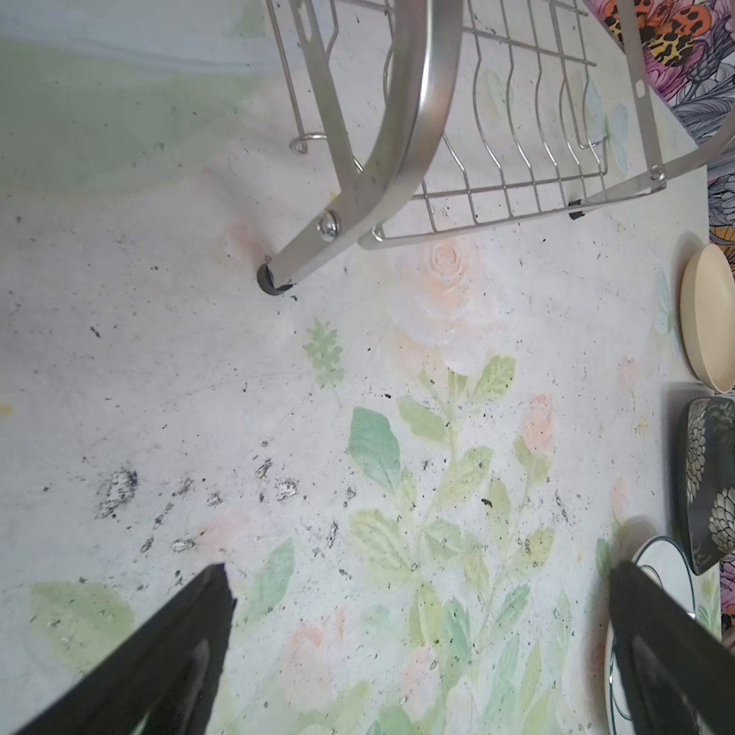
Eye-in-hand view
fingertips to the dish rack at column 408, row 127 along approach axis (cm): 5.3
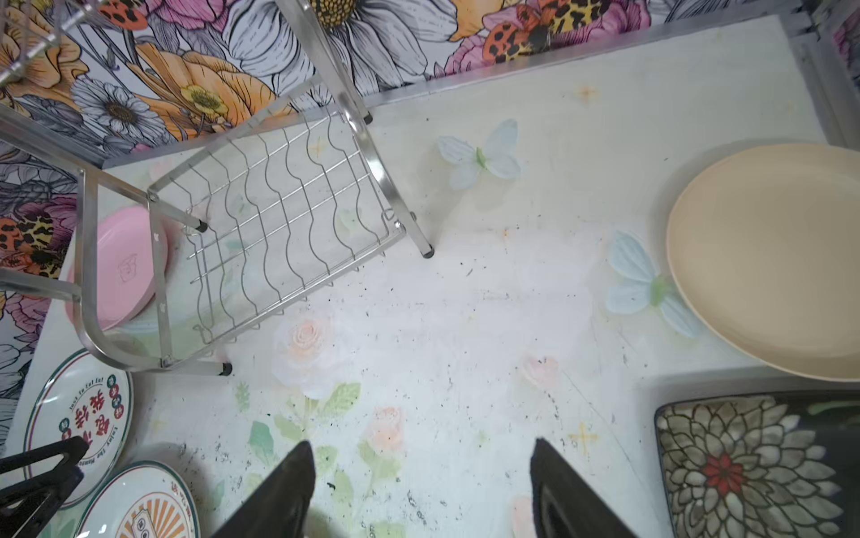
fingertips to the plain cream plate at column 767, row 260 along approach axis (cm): 18.8
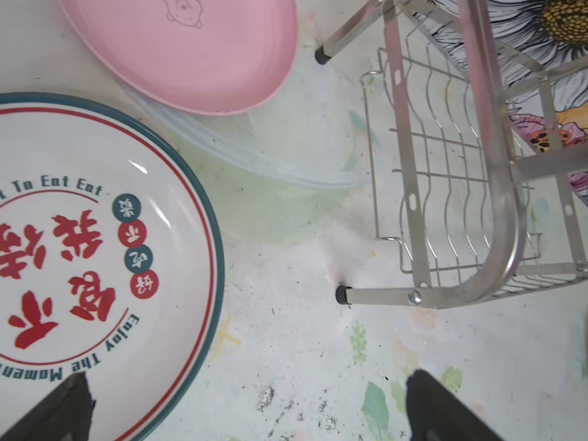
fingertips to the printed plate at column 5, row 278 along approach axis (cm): 8.9
